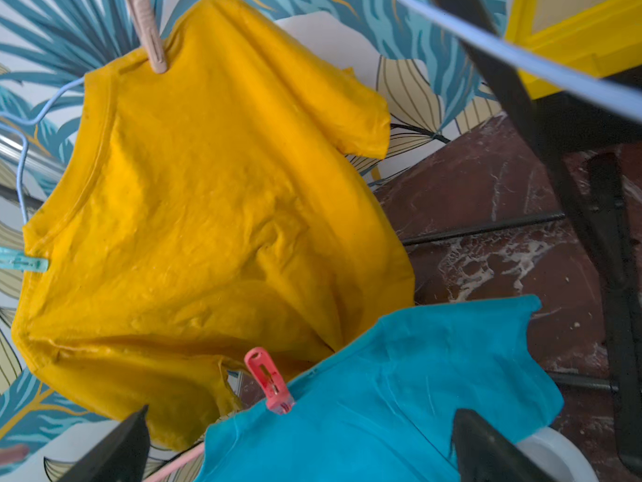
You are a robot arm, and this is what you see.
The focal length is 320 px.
How far do you have to raise or lower the gripper, in its own frame, to point straight at the turquoise t-shirt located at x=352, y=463? Measure in centimetres. Use signs: + is up.
-14.1
Are my finger tips less than 14 cm off from the red clothespin located at x=258, y=361?
yes
how much distance between gripper fingers and the teal clothespin located at x=3, y=257
Measure in centimetres.
35.8
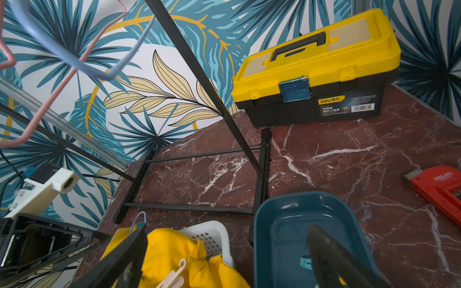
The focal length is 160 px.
How far do you have to raise or lower the gripper, in its own frame, to point straight at the yellow toolbox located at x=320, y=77? Measure in centimetres. Count up as positive.
4.8
